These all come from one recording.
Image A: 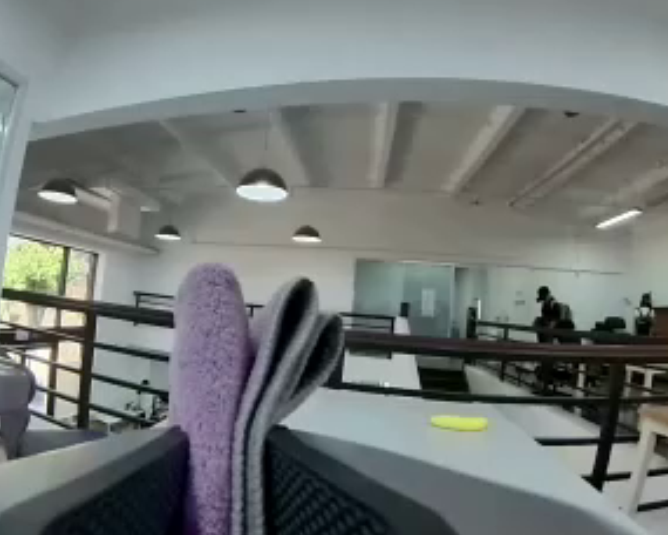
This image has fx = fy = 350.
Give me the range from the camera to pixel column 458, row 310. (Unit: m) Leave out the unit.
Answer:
7.17
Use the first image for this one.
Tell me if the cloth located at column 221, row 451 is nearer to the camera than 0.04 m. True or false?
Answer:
false
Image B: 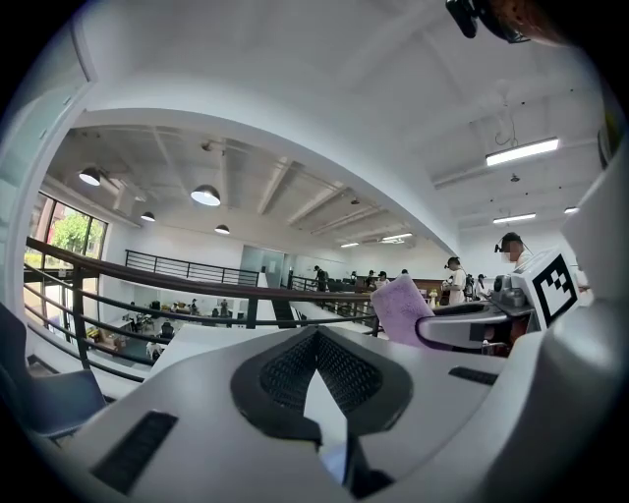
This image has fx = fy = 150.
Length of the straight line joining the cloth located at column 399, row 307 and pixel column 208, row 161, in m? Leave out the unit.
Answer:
4.69
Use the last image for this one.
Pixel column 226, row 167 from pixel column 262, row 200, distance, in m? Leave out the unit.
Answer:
1.96
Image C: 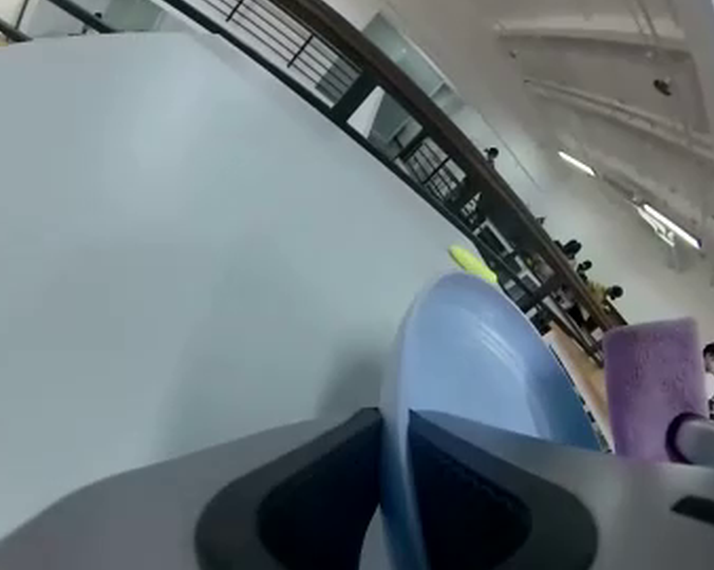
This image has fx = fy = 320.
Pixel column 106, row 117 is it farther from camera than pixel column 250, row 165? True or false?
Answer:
false
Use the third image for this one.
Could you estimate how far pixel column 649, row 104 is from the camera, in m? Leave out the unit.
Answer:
2.87
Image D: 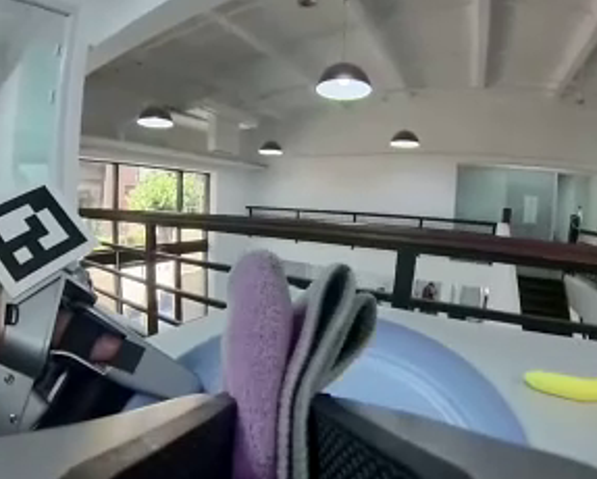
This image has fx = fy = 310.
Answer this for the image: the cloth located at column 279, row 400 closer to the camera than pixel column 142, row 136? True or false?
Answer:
true
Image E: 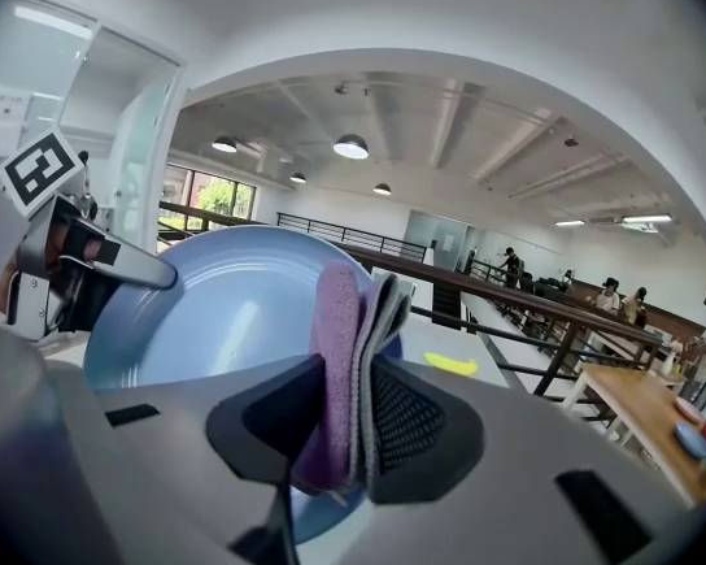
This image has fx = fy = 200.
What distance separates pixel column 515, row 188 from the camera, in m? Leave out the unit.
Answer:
4.38
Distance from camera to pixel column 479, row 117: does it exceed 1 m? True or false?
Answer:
true
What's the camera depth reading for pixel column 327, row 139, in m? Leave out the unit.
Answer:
4.60
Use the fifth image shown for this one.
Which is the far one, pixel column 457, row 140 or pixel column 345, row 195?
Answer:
pixel column 345, row 195
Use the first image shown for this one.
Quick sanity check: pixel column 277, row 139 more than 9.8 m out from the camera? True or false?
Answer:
false
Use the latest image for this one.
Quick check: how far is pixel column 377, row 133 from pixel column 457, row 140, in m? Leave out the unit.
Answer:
1.98
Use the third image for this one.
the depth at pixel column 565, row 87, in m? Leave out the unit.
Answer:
4.32
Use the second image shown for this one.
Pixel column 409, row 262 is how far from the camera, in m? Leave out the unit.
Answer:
5.32
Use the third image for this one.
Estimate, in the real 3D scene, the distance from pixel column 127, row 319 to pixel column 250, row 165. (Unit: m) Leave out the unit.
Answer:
0.24
